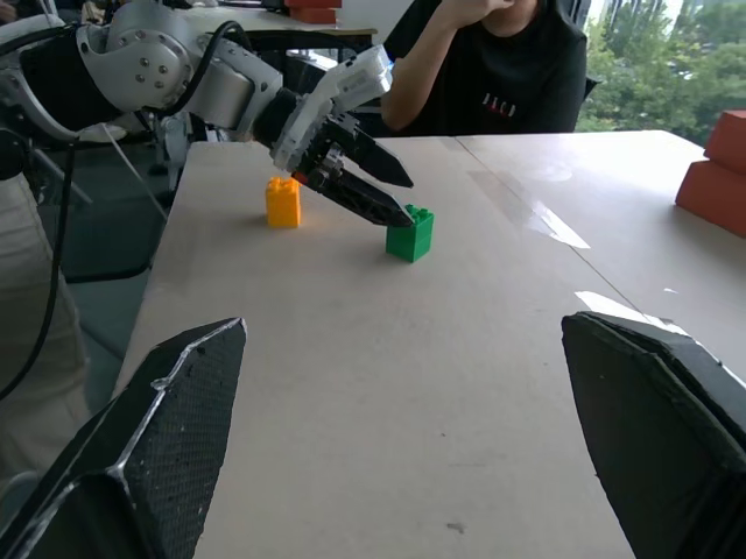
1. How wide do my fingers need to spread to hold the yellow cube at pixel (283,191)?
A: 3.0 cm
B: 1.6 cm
A
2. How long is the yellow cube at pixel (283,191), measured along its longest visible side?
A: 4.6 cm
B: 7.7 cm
A
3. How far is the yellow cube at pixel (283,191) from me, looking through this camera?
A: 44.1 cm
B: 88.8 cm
A
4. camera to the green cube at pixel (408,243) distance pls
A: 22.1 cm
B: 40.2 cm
B
